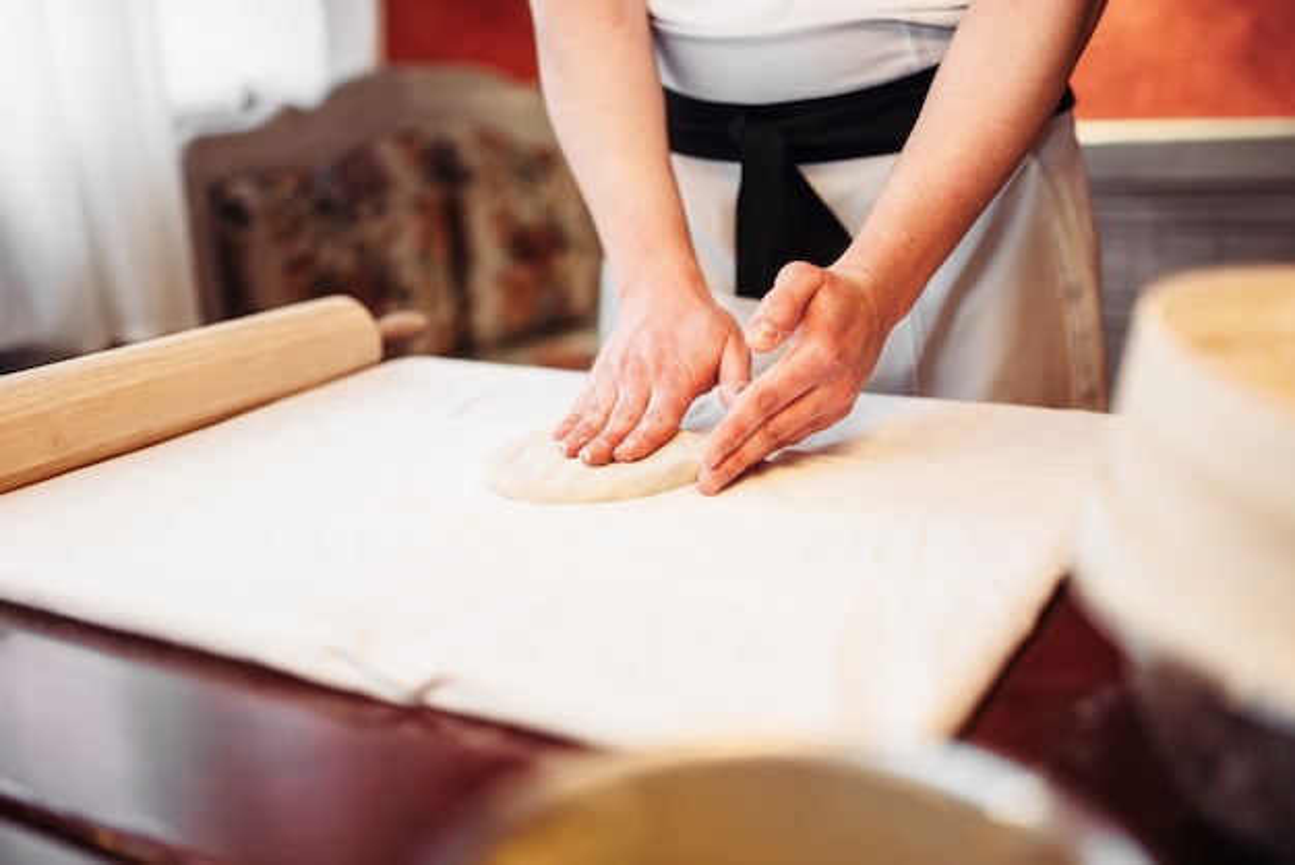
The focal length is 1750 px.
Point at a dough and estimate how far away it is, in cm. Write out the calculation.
Position in the image: (584, 481)
Edges: (485, 474), (700, 468)
Span in pixels = sqrt((700 - 485)^2 + (474 - 468)^2) = 215 px
True span: about 14.7 cm
Depth = focal length * true span / span in pixels = 1750 * 14.7 / 215 = 119.7 cm
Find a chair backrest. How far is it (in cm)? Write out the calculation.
Position in the image: (400, 207)
Edges: (189, 195), (590, 224)
Span in pixels = sqrt((590 - 189)^2 + (224 - 195)^2) = 402 px
True span: about 59.8 cm
Depth = focal length * true span / span in pixels = 1750 * 59.8 / 402 = 260.3 cm
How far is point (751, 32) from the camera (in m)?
1.49
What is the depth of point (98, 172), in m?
2.13
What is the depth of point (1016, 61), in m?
1.34
